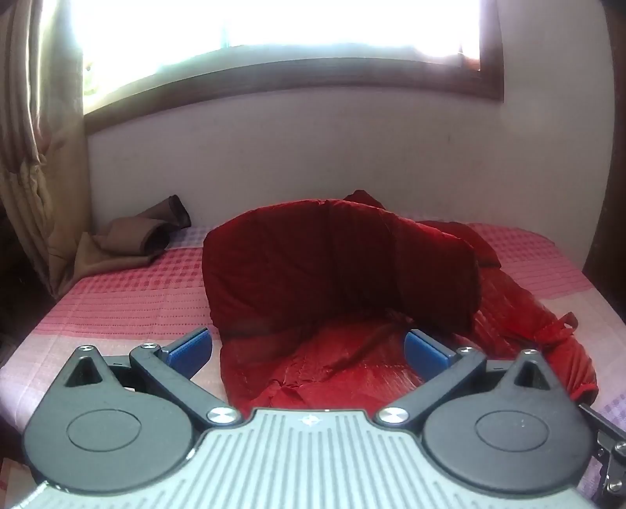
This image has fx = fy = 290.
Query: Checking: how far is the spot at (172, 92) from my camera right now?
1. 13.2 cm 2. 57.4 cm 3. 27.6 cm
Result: 2.
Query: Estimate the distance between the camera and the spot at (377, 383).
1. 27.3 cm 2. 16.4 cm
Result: 1.
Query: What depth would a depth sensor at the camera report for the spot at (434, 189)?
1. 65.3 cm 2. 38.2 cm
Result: 1.
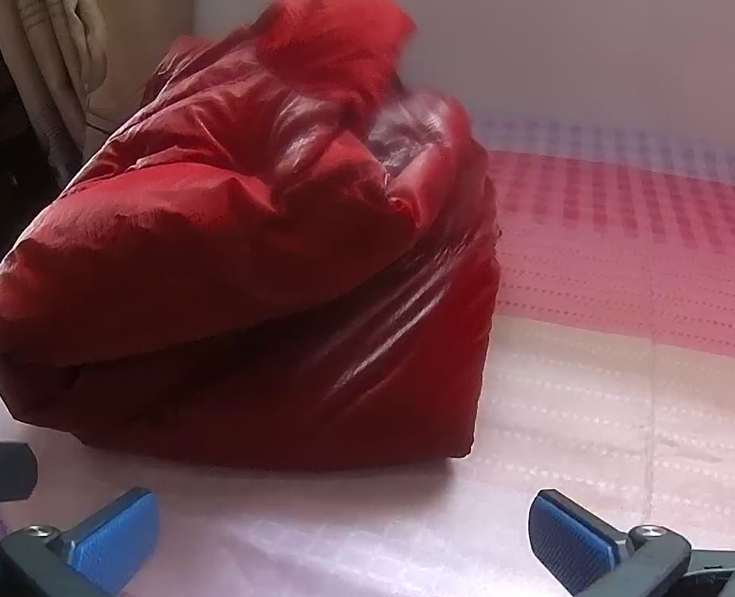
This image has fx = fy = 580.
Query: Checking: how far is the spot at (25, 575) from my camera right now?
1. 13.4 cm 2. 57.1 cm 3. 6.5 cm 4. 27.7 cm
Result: 3.
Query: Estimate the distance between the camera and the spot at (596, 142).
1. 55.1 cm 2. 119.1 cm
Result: 1.
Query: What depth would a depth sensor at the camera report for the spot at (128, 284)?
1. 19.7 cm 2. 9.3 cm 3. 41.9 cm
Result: 1.
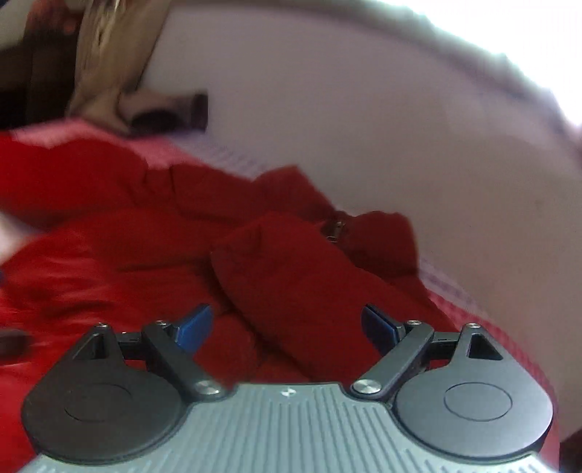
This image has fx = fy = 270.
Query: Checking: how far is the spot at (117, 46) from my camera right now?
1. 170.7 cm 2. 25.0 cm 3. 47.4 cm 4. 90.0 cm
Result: 3.
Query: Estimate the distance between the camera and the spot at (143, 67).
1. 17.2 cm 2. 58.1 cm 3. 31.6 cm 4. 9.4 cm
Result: 2.
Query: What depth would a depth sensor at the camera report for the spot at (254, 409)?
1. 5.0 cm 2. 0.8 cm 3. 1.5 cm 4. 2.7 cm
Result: 1.
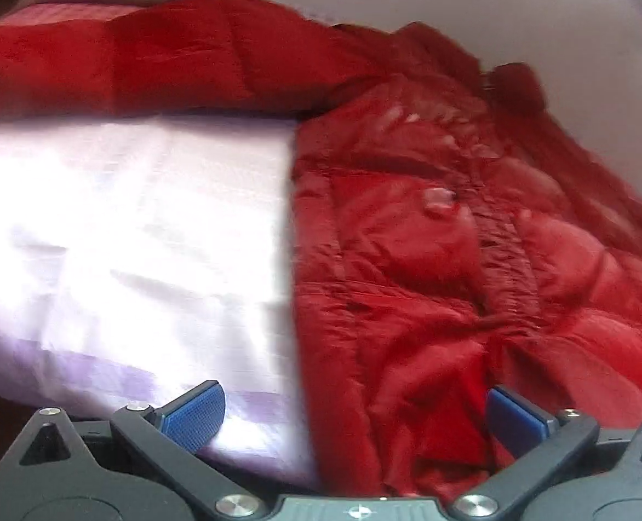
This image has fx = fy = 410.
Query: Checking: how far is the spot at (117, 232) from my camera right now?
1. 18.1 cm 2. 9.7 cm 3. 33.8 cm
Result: 1.
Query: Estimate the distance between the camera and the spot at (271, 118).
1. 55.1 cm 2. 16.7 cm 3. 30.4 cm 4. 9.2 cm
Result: 3.
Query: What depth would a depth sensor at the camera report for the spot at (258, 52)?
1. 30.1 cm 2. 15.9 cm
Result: 1.
